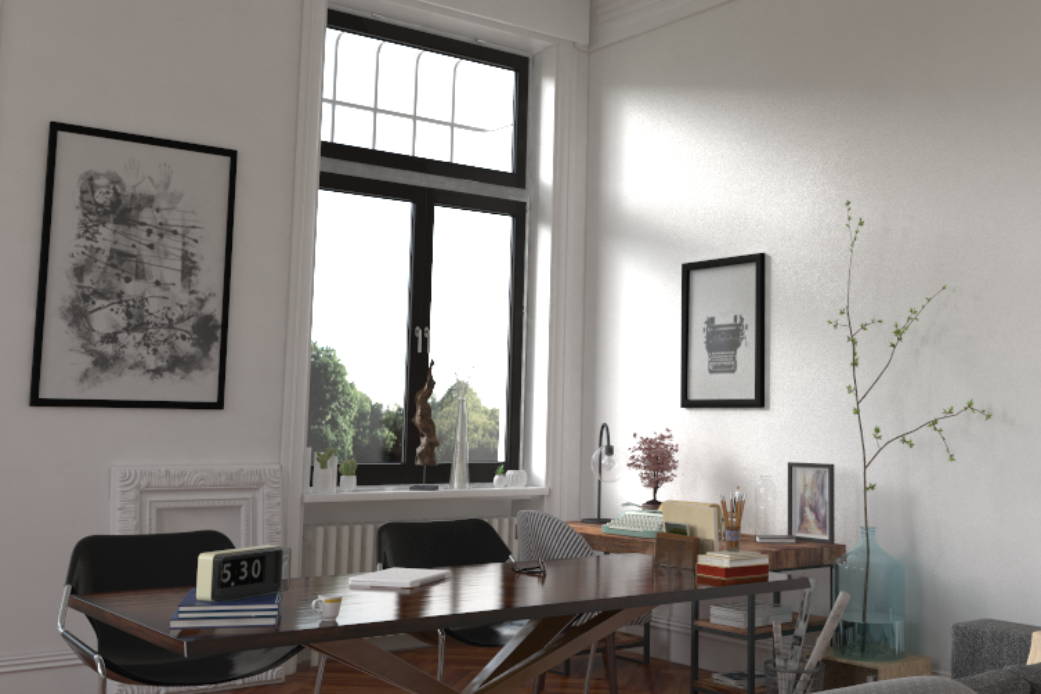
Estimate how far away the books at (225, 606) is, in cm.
336.1
